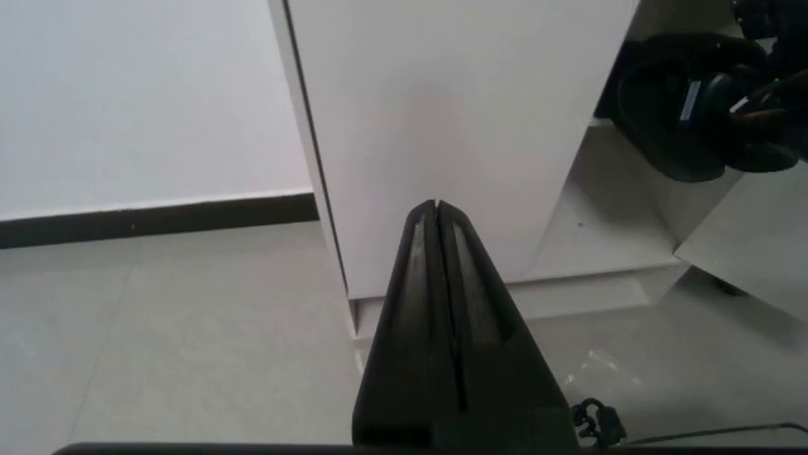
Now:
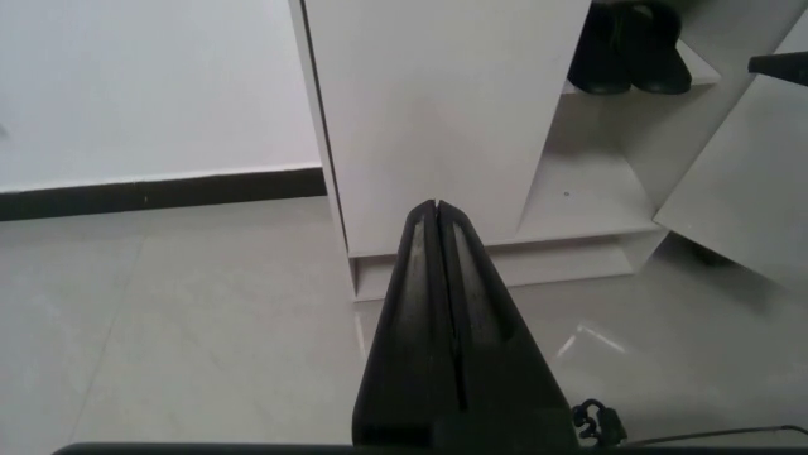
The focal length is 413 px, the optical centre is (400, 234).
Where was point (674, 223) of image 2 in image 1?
[696, 257]
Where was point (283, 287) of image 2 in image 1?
[277, 323]
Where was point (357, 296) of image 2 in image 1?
[358, 334]
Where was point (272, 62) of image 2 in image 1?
[263, 85]
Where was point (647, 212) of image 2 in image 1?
[667, 248]
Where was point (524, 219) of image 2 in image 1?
[540, 253]
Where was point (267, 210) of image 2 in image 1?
[260, 237]
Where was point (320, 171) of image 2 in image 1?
[312, 195]
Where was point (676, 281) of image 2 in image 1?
[695, 314]
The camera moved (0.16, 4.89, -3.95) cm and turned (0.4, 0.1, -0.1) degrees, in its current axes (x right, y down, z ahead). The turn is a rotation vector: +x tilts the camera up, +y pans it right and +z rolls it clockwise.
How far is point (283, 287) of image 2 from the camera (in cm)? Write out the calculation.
In image 1: (277, 323)
Lens distortion: small
With the camera's turn undone = (277, 323) rotated by (-0.4, -0.1, 0.1) degrees = (276, 326)
Disparity in y = 326 − 287 = 39 px
Pixels from centre = 326 − 234 = 92 px
Depth = (focal length × move down − pixels from centre × move ahead) / disparity = (413 × 4.89 − 92 × (-3.95)) / 39 = (2019.57 − (-363.4)) / 39 = 2382.97 / 39 = 61.1 cm
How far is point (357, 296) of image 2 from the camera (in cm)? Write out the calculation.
In image 1: (358, 334)
Lens distortion: small
With the camera's turn undone = (358, 334) rotated by (-0.4, -0.1, 0.1) degrees = (357, 337)
Disparity in y = 337 − 296 = 41 px
Pixels from centre = 337 − 234 = 103 px
Depth = (focal length × move down − pixels from centre × move ahead) / disparity = (413 × 4.89 − 103 × (-3.95)) / 41 = (2019.57 − (-406.85)) / 41 = 2426.42 / 41 = 59.2 cm
